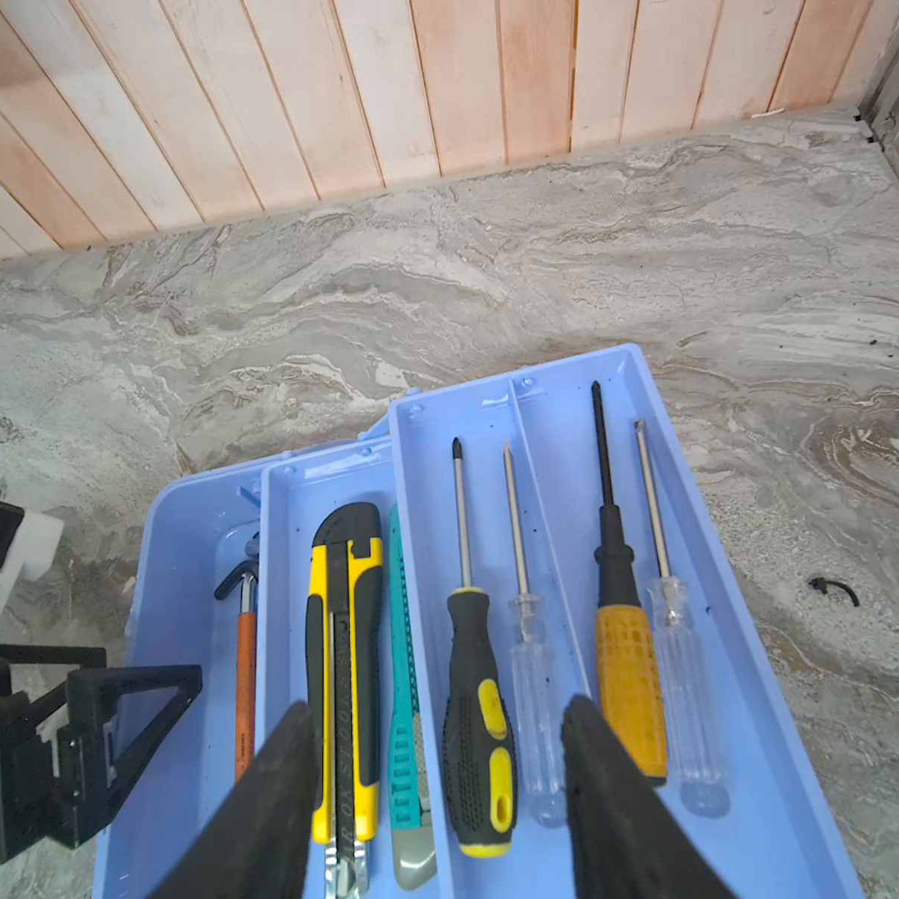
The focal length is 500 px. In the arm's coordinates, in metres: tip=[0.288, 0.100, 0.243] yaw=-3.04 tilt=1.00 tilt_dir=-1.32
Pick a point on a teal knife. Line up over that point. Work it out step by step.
Teal knife: at (413, 834)
Going straight down, the gripper lands at: (491, 735)
Gap right in the picture ≈ -0.039 m
Gap up in the picture ≈ -0.033 m
Picture right, in the arm's axes = (cos(yaw), sin(yaw)) = (cos(-3.04), sin(-3.04)) = (-0.995, -0.101)
Picture up, in the arm's axes = (-sin(yaw), cos(yaw)) = (0.101, -0.995)
Move = gap right * picture right + gap up * picture up = -0.039 * (-0.995, -0.101) + (-0.033) * (0.101, -0.995) = (0.035, 0.037) m
Goal = tip + move = (0.288, 0.100) + (0.035, 0.037) = (0.323, 0.137) m
Length of the move = sqrt(0.035^2 + 0.037^2) = 0.051 m
Lined up to begin with (within 0.02 m)? 0.051 >= 0.02, so no
